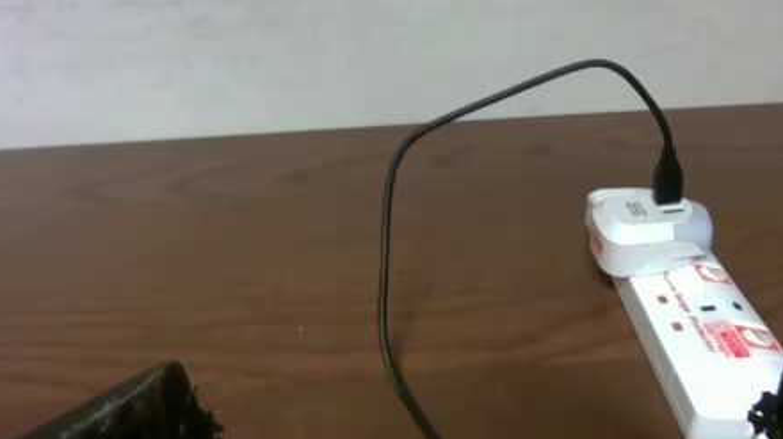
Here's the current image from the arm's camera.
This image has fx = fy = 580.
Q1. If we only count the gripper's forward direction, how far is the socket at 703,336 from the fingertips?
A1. Around 7.0 inches.

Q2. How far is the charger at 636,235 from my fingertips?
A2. Around 10.5 inches.

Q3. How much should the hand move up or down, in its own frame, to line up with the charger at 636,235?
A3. Down by 3.5 inches.

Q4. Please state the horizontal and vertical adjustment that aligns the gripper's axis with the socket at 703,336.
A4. Right by 4.8 inches, down by 4.8 inches.

